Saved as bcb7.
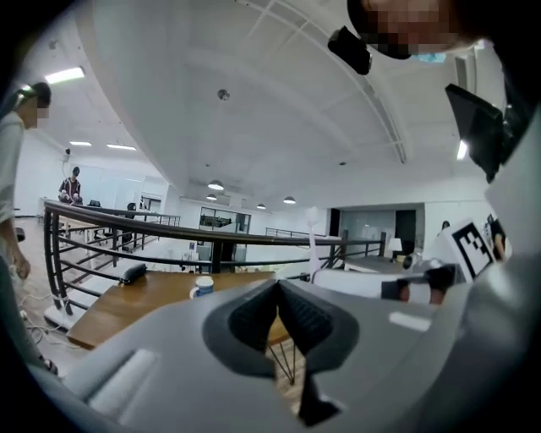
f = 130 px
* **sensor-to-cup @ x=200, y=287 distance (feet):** 1.4
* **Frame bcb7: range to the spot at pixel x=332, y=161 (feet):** 11.4
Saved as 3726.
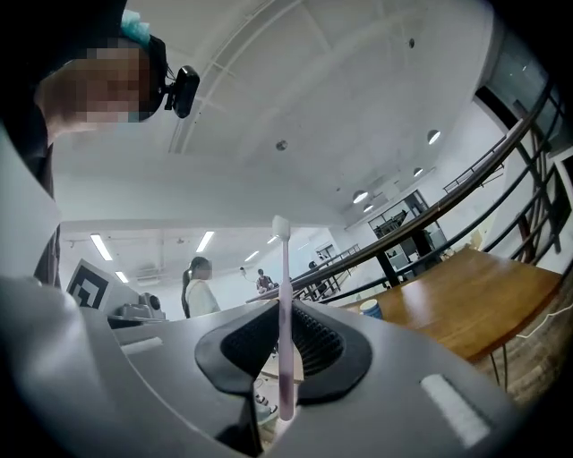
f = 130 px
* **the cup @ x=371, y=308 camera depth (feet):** 1.3
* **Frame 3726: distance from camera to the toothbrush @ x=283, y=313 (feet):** 0.3
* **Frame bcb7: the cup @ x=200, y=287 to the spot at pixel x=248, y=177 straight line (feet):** 15.3
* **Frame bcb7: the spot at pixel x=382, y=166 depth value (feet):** 10.3
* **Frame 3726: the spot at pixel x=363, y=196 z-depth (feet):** 11.0
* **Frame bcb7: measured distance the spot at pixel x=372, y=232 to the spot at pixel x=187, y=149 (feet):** 22.9
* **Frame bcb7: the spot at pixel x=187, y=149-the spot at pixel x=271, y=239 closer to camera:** spot at pixel x=271, y=239
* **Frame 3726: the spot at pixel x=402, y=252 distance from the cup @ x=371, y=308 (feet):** 20.7
